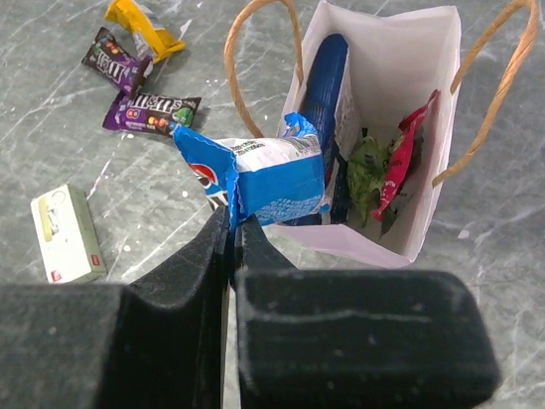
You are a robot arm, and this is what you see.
Can the hand, opened 2cm, get around the purple packet near x=144, y=113? True or false? -> False
Of the yellow packet near x=136, y=17 and the blue packet near x=266, y=178, which sits deeper in the scene? -> The yellow packet
